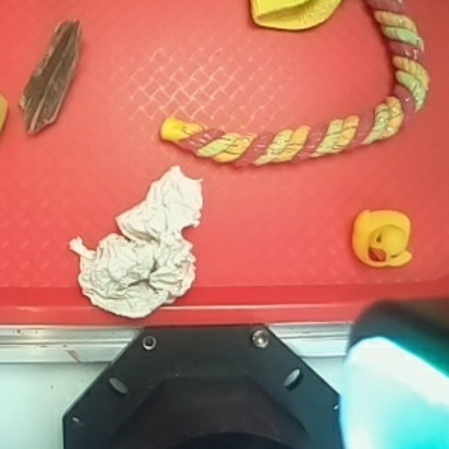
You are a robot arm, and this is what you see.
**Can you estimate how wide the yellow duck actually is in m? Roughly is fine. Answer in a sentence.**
A gripper closing on the yellow duck needs an opening of about 0.03 metres.

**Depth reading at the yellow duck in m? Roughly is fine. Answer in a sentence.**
The camera's distance to the yellow duck comes out to 0.27 metres.

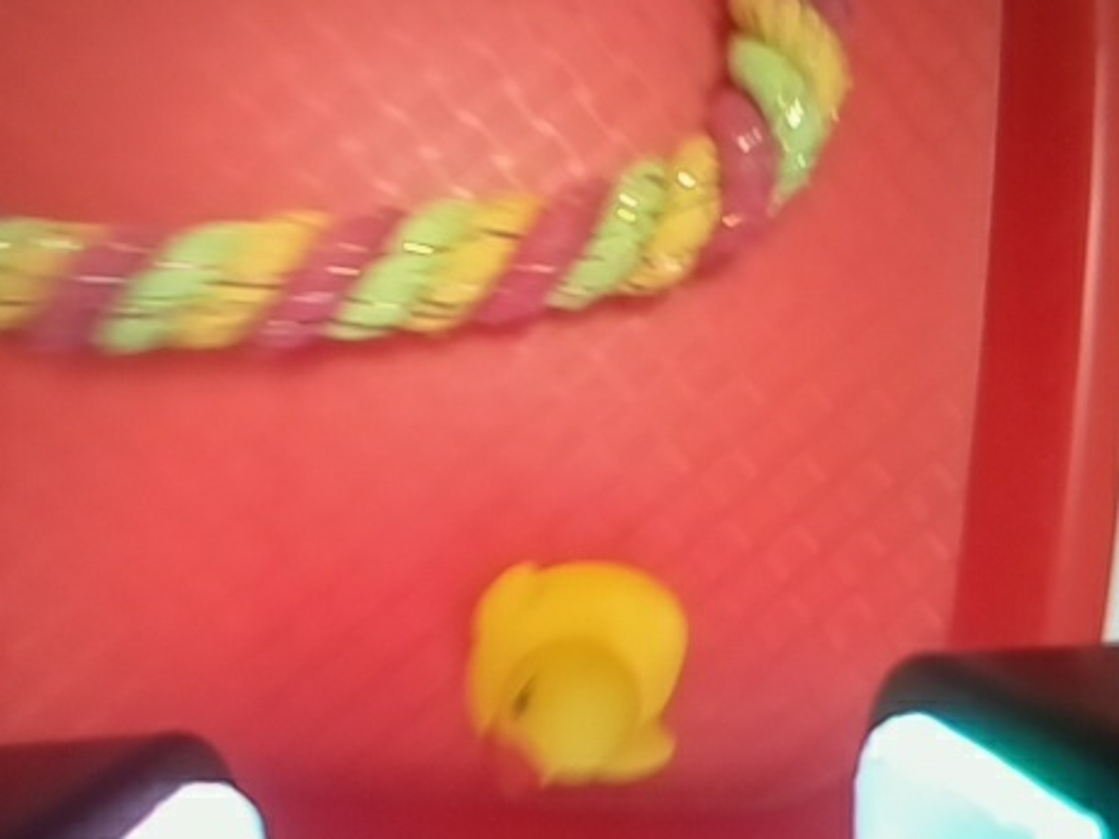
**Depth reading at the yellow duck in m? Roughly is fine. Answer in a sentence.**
The camera's distance to the yellow duck comes out to 0.11 metres.

